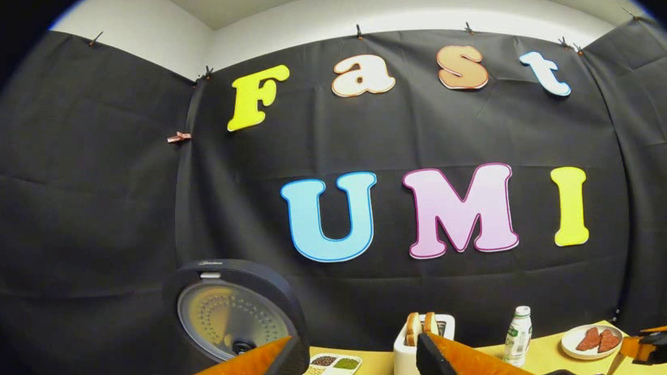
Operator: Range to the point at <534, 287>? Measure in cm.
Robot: 56.1 cm
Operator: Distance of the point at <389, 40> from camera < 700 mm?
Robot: No
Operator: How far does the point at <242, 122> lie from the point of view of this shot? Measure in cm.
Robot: 101.0 cm
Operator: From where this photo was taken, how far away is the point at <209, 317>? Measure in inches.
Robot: 13.6 in
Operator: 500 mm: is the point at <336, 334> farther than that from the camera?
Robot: Yes
